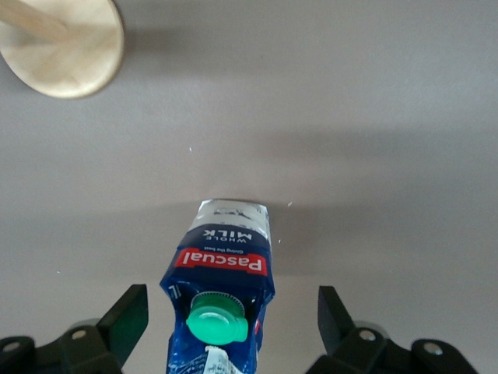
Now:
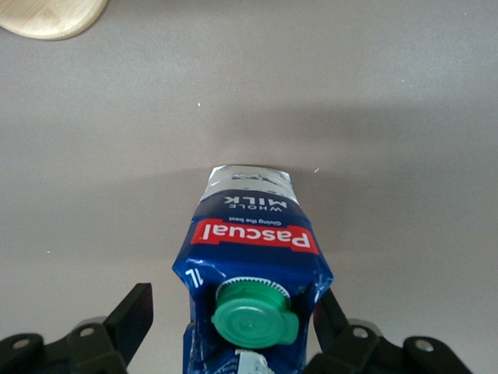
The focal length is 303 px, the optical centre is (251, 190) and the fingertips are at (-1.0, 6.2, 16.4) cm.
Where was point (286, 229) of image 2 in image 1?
[246, 256]
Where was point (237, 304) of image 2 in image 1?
[205, 311]
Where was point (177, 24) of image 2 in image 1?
[174, 86]
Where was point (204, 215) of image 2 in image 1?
[185, 245]
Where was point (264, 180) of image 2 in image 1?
[239, 215]
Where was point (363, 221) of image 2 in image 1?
[333, 246]
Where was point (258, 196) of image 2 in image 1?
[230, 230]
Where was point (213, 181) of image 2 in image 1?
[199, 214]
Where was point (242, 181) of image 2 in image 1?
[221, 216]
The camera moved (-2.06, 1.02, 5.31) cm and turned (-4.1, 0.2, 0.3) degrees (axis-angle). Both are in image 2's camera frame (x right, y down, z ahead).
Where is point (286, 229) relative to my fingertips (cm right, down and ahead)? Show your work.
In image 1: (246, 256)
Lens distortion: small
Corrected for the turn = (246, 256) rotated by (4.1, -0.2, -0.3) degrees = (245, 234)
Shift in x = 245 - 286 = -41 px
Pixels from centre = 245 - 251 = -6 px
Depth = (focal length * move right - pixels from centre * move ahead) / shift = (303 * (-2.06) - (-6) * 5.31) / (-41) = (-624.18 - (-31.86)) / (-41) = -592.32 / (-41) = 14.4 cm
Right of the camera = (x - centre x) * depth / focal length = (286 - 251) * 14.4 / 303 = 1.7 cm
Down from the camera = (y - centre y) * depth / focal length = (229 - 190) * 14.4 / 303 = 1.9 cm
From the fingertips = (right, down, depth) - fingertips = (1.7, 1.9, 14.4) - (-1.0, 6.2, 16.4) = (2.7, -4.3, -2.0) cm
Would the fingertips close on that exact spot? no
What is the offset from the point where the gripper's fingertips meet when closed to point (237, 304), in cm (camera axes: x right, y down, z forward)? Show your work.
In image 1: (205, 311)
Lens distortion: small
Corrected for the turn = (205, 311) rotated by (4.1, -0.2, -0.3) degrees = (206, 287)
Shift in x = 206 - 237 = -31 px
Pixels from centre = 206 - 251 = -45 px
Depth = (focal length * move right - pixels from centre * move ahead) / shift = (303 * (-2.06) - (-45) * 5.31) / (-31) = (-624.18 - (-238.95)) / (-31) = -385.23 / (-31) = 12.4 cm
Right of the camera = (x - centre x) * depth / focal length = (237 - 251) * 12.4 / 303 = -0.6 cm
Down from the camera = (y - centre y) * depth / focal length = (304 - 190) * 12.4 / 303 = 4.7 cm
From the fingertips = (right, down, depth) - fingertips = (-0.6, 4.7, 12.4) - (-1.0, 6.2, 16.4) = (0.4, -1.5, -4.0) cm
Would the fingertips close on that exact spot? no
